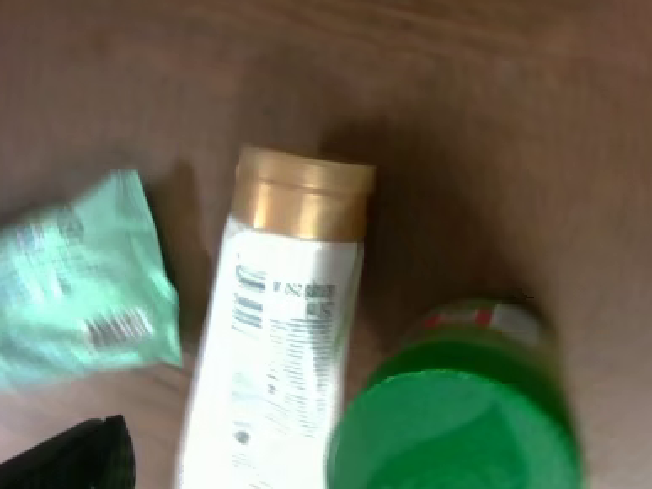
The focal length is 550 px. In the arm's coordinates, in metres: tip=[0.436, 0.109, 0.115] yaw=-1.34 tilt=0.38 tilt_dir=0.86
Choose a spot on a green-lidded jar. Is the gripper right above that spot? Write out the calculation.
Green-lidded jar: pixel (455, 486)
Spot straight below the gripper: (427, 379)
Gap right in the image ≈ 0.007 m
Gap up in the image ≈ -0.027 m
Image right, in the arm's axes = (cos(yaw), sin(yaw)) = (cos(-1.34), sin(-1.34)) = (0.229, -0.973)
Image up, in the arm's axes = (-sin(yaw), cos(yaw)) = (0.973, 0.229)
Move = gap right × image right + gap up × image up = 0.007 × (0.229, -0.973) + (-0.027) × (0.973, 0.229) = (-0.025, -0.013) m
Target = tip + move = (0.436, 0.109) + (-0.025, -0.013) = (0.411, 0.096) m
Distance to move = √((-0.025)² + (-0.013)²) = 0.028 m
Lined up (within 0.02 m)? 0.028 ≥ 0.02, so no
